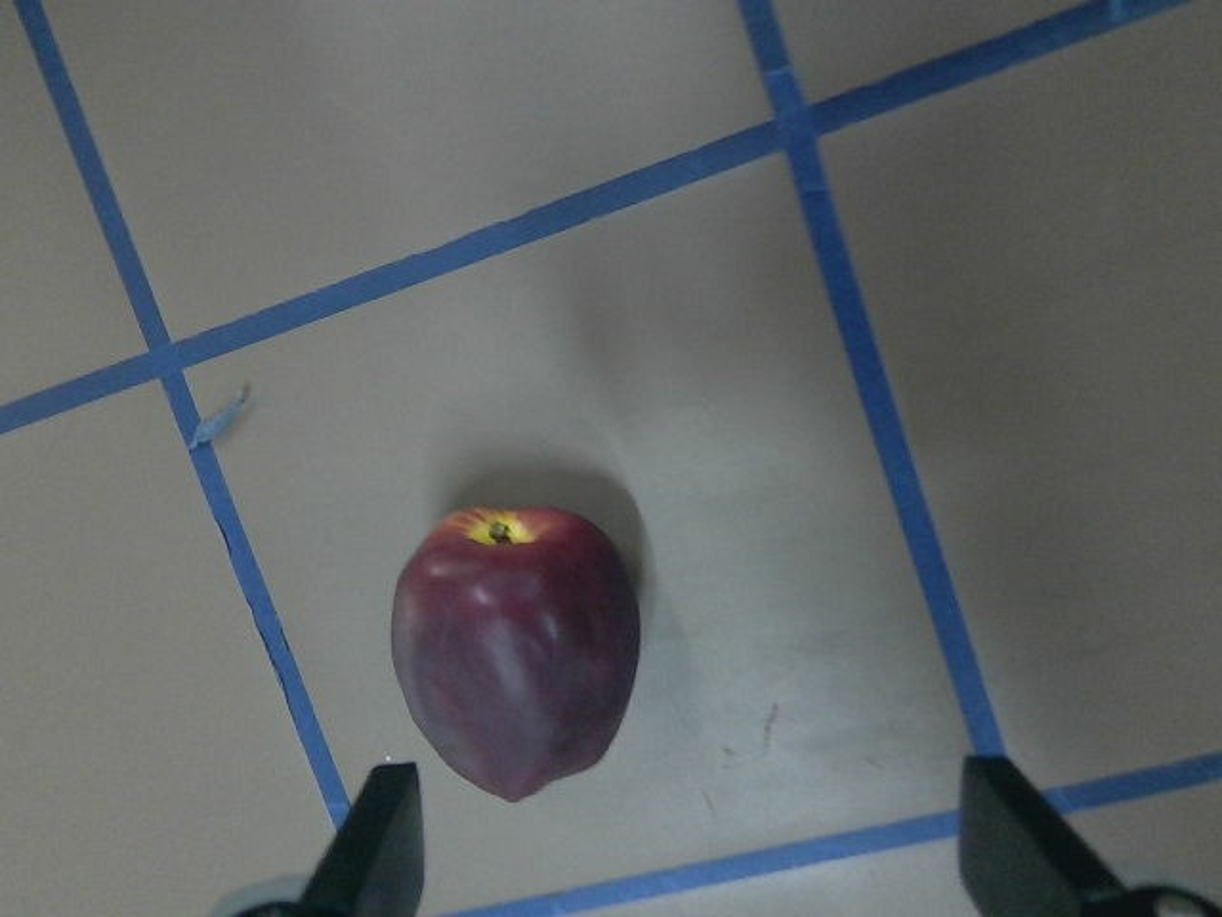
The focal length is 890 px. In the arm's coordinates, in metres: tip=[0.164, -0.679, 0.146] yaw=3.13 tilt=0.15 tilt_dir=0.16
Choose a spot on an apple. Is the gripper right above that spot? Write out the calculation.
Apple: pixel (516, 621)
Going straight down, the gripper lands at: (718, 571)
Offset right in the image ~ -0.054 m
Offset up in the image ~ 0.001 m
Image right, in the arm's axes = (cos(yaw), sin(yaw)) = (cos(3.13), sin(3.13)) = (-1.000, 0.012)
Image up, in the arm's axes = (-sin(yaw), cos(yaw)) = (-0.012, -1.000)
Move = offset right * image right + offset up * image up = -0.054 * (-1.000, 0.012) + 0.001 * (-0.012, -1.000) = (0.054, -0.002) m
Goal = tip + move = (0.164, -0.679) + (0.054, -0.002) = (0.218, -0.681) m
Distance to move = sqrt(0.054**2 + (-0.002)**2) = 0.054 m
Lined up (within 0.02 m)? 0.054 >= 0.02, so no
